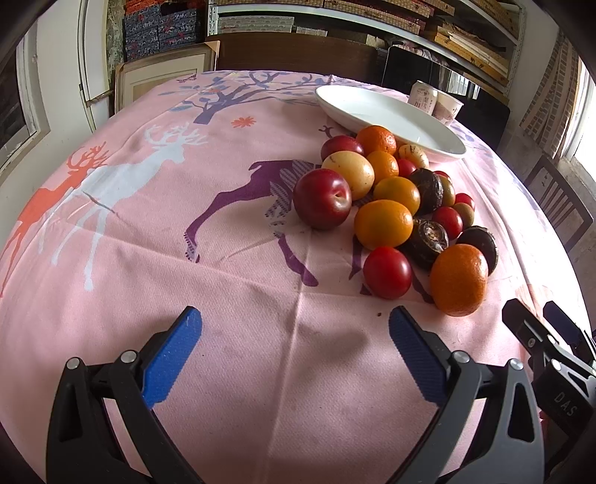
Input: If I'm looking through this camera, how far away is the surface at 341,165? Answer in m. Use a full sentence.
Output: The distance from the camera to the surface at 341,165 is 0.162m.
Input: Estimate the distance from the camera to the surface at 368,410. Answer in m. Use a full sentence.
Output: The surface at 368,410 has a depth from the camera of 0.090m.
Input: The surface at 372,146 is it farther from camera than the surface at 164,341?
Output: yep
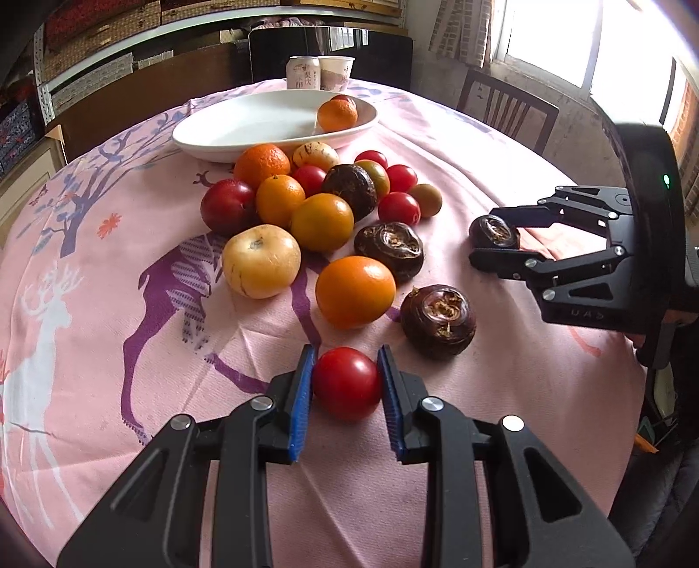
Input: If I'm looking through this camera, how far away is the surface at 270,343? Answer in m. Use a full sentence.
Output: The distance from the camera to the surface at 270,343 is 0.133m.
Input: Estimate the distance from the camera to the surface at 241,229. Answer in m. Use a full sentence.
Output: The surface at 241,229 has a depth from the camera of 0.170m.
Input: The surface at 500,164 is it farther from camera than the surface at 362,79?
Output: nope
